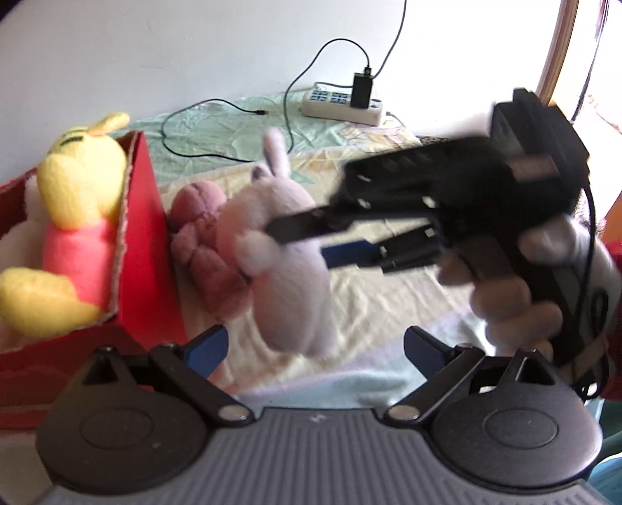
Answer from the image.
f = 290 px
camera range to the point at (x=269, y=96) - 58 centimeters
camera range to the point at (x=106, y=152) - 13 centimeters
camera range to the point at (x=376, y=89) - 68 centimeters
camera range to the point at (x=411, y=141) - 50 centimeters
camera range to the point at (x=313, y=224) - 16 centimeters
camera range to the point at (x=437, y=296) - 27 centimeters
